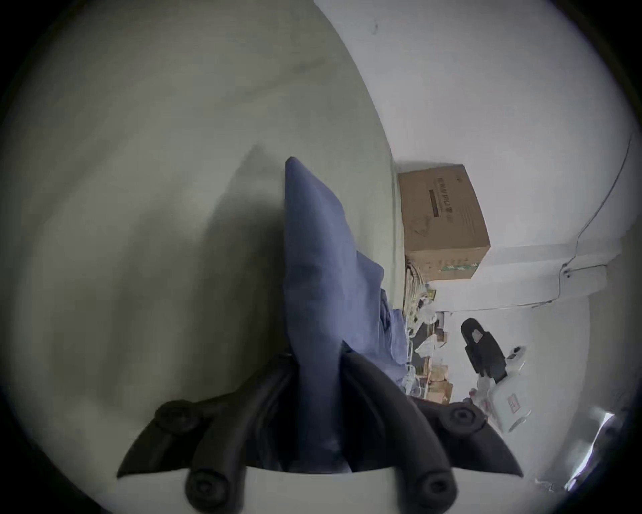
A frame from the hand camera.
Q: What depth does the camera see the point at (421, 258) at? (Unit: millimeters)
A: 1005 mm
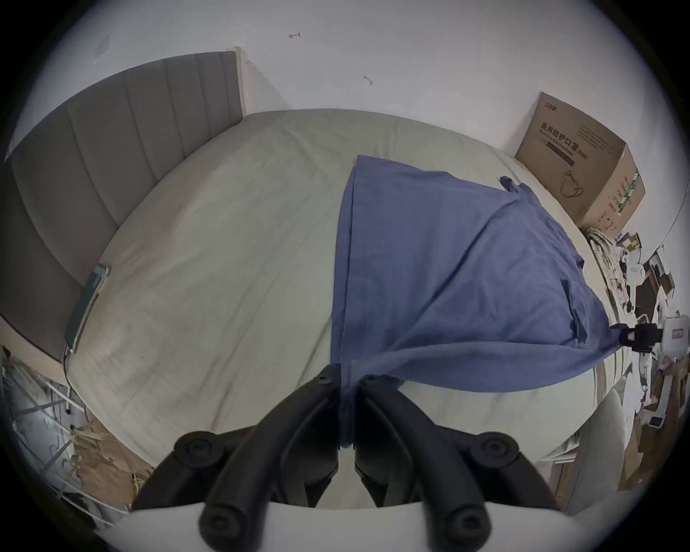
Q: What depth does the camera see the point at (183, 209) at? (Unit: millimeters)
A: 280 mm
